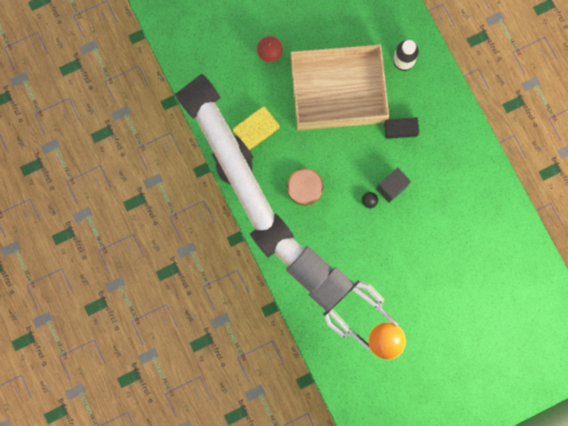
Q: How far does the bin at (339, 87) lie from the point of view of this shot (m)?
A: 2.52 m
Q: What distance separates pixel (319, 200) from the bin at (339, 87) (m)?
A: 0.28 m
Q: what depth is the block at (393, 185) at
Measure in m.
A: 2.41 m
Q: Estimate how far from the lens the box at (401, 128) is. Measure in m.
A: 2.47 m
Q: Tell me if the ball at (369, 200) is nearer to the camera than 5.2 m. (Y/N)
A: Y
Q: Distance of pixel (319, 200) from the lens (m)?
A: 2.48 m
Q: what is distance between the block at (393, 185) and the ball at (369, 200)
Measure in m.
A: 0.07 m
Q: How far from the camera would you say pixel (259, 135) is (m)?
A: 2.47 m
